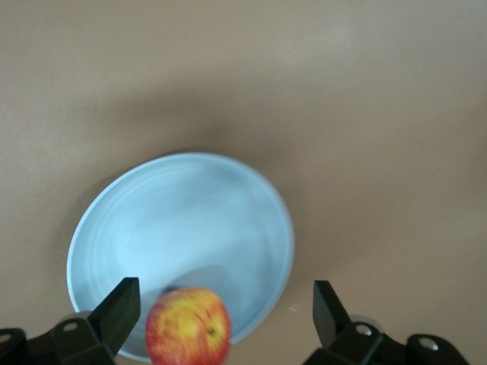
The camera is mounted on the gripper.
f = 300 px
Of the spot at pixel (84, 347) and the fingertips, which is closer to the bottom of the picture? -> The spot at pixel (84, 347).
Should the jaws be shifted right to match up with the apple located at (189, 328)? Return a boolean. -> False
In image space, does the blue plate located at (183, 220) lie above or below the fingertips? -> Above.
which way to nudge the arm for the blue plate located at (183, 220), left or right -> Left.
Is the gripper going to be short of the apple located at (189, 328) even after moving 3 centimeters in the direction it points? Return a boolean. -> True
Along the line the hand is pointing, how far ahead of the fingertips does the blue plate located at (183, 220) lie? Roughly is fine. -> 4 inches.
